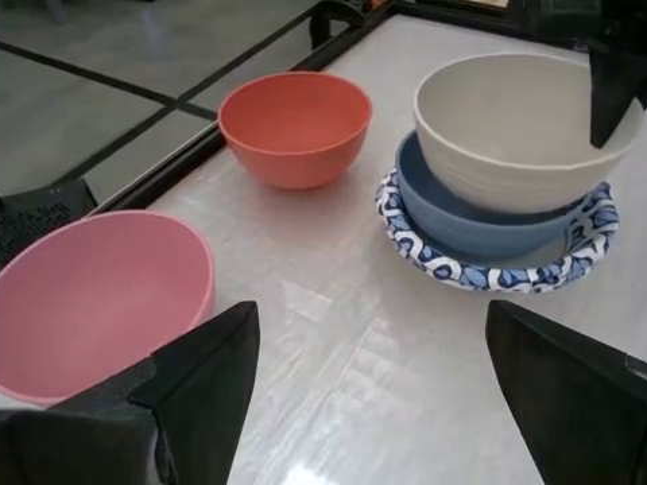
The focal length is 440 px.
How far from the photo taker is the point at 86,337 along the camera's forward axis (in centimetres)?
32.7

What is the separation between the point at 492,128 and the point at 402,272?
146 mm

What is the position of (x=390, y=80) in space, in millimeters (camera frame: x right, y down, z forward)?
(95, -230, 618)

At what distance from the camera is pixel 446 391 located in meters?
0.308

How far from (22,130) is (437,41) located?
2328 mm

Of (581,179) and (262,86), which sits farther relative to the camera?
(262,86)

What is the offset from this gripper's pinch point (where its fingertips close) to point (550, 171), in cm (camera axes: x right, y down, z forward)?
(12.4, -6.2, 14.9)

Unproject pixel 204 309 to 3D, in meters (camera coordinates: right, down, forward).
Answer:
(-0.073, 0.041, 0.269)

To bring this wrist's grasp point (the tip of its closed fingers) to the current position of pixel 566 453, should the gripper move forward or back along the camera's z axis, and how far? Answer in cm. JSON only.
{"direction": "back", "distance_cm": 3.4}

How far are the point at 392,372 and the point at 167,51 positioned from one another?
3052 millimetres

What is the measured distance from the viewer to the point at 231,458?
0.286ft

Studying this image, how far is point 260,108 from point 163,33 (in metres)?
3.069

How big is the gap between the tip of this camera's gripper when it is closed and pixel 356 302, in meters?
0.253

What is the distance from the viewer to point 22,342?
290mm

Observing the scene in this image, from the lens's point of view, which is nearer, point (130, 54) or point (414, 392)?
point (414, 392)

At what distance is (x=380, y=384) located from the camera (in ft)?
1.023

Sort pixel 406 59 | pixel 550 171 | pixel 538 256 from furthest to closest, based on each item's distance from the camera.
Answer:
pixel 406 59
pixel 538 256
pixel 550 171

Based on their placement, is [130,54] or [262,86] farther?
[130,54]

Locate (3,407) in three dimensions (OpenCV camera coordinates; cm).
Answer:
(-22.0, 11.4, 30.1)

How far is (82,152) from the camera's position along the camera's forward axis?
2.115 meters

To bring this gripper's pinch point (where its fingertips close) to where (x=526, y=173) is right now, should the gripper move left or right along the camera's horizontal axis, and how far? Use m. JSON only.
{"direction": "right", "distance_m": 0.111}

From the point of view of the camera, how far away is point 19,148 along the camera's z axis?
7.029 feet

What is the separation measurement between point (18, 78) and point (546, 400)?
129.96 inches

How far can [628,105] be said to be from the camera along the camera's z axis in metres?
0.292

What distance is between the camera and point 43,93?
250.7 cm

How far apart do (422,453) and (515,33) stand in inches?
27.37

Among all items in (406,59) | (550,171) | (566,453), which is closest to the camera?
(566,453)
